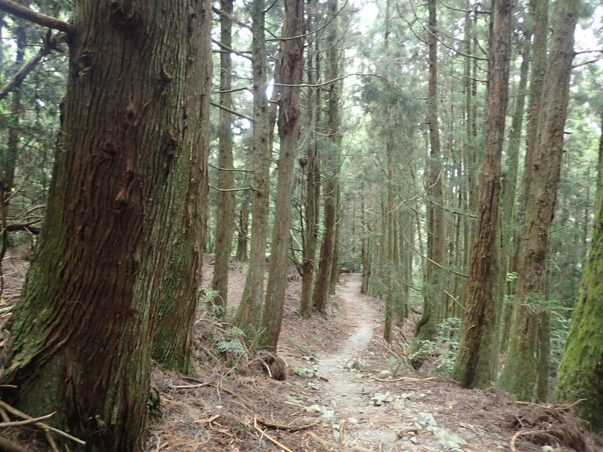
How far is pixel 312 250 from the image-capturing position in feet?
45.5

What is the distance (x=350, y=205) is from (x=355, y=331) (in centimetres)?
1789

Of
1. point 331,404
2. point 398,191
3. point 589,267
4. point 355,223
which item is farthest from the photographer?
point 355,223

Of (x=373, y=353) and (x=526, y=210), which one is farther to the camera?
(x=373, y=353)

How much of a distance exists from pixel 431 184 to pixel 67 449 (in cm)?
1135

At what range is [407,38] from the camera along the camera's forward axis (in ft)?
43.4

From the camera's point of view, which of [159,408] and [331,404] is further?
[331,404]

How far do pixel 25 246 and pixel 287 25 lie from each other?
6.07 metres

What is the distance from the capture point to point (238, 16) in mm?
11016

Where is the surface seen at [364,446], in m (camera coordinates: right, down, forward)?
(0.73, 2.56, 4.39)

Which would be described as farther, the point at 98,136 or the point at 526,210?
the point at 526,210

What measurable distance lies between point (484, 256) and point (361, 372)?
13.3 feet

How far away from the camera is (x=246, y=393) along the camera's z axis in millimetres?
5258

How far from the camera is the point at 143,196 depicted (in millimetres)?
2377

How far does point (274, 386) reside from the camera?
6289 mm

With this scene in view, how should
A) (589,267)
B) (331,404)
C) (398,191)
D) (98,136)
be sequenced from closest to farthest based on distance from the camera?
(98,136) < (589,267) < (331,404) < (398,191)

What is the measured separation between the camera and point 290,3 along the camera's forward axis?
7.62 meters

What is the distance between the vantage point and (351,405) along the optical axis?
20.1 feet

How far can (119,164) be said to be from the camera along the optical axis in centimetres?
231

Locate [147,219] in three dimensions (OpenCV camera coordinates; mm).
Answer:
(-984, -39, 2422)

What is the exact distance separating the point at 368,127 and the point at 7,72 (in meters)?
13.4

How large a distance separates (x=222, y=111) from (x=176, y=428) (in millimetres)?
7933

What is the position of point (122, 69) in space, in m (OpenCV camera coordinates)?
(-1.09, -0.96, 2.31)
